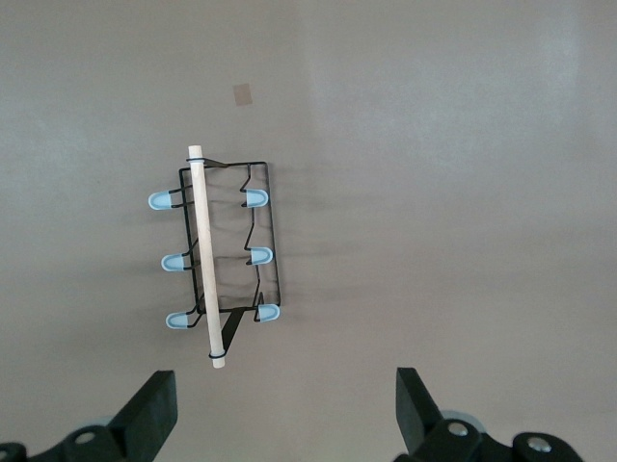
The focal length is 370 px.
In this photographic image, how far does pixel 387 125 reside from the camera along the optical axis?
1.858 feet

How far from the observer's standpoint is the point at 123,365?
602mm

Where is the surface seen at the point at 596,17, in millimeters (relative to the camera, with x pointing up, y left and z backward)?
(325, -425, -556)

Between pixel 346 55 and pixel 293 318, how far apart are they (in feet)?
1.350

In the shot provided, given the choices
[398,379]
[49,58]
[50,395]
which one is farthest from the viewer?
[50,395]

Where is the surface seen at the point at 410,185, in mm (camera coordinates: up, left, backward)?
(78, -154, -581)

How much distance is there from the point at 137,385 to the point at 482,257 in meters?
0.601

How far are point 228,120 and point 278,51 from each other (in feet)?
0.406

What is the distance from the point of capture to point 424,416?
0.375ft

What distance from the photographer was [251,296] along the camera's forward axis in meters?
0.595

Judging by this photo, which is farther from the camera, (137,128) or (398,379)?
(137,128)

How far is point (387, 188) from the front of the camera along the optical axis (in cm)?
58.0

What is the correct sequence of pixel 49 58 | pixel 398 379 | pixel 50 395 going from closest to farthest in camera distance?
pixel 398 379
pixel 49 58
pixel 50 395

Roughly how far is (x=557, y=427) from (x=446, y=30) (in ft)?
2.281

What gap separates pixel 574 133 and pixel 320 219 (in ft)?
1.378

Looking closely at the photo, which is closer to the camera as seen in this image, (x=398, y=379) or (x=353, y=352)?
(x=398, y=379)

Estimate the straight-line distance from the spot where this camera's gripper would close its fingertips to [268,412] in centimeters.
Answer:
52.2

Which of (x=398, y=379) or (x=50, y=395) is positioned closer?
(x=398, y=379)

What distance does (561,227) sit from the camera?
1.972 feet

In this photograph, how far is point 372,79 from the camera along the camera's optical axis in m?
0.555

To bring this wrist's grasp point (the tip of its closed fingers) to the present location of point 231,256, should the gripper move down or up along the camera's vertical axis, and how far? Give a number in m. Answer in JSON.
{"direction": "up", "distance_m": 0.029}

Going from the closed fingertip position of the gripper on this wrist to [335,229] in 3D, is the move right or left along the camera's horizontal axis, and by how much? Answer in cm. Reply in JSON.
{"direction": "right", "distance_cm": 4.7}

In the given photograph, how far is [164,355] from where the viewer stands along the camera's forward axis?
603 mm

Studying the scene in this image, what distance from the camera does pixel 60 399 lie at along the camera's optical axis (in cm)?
60.5

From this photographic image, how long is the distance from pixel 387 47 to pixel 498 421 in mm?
649

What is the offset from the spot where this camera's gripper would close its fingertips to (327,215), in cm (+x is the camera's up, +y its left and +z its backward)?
(9.3, -3.5, -41.8)

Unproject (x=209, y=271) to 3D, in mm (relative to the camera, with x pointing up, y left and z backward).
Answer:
(-40, 112, -411)
